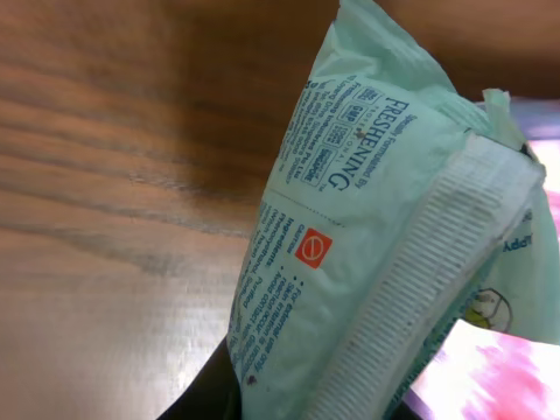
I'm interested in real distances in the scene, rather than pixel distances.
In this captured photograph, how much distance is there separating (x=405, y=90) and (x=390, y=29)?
0.066ft

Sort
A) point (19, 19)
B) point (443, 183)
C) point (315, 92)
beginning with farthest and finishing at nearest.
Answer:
point (19, 19) > point (315, 92) > point (443, 183)

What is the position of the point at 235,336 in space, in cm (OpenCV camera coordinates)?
(-0.9, 2.5, 7.4)

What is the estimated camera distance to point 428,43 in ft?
0.508

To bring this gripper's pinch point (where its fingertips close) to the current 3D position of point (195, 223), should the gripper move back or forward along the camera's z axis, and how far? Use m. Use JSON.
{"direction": "forward", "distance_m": 0.059}

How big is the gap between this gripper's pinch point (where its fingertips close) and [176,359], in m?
0.088

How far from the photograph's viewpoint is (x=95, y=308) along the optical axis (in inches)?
6.08

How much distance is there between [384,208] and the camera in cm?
6.5

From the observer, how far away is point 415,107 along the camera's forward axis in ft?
0.225

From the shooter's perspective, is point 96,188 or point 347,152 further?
point 96,188

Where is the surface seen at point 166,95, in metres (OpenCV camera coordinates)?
(-0.043, -0.043, 0.143)

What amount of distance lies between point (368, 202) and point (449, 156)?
0.050 ft

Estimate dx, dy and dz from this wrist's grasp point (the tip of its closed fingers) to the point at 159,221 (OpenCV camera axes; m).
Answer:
(-0.048, -0.029, 0.057)

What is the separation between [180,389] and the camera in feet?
0.550

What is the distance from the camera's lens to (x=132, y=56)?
0.454 ft

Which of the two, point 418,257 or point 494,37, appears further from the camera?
point 494,37

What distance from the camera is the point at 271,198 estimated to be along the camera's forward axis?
0.251 feet

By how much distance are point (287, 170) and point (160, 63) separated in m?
0.092

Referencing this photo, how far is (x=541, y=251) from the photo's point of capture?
71 mm

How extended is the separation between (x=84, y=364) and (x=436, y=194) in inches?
6.29

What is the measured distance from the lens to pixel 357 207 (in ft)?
0.218

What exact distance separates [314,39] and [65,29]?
0.296 feet

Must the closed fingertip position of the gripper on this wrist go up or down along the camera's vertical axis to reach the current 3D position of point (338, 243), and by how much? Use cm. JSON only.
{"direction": "up", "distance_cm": 2.8}

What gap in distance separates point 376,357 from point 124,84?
12.8cm

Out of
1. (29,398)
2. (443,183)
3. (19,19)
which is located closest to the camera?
(443,183)

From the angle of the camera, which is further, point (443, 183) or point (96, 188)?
point (96, 188)

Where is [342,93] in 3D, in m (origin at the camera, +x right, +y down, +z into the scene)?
(0.013, -0.023, 0.077)
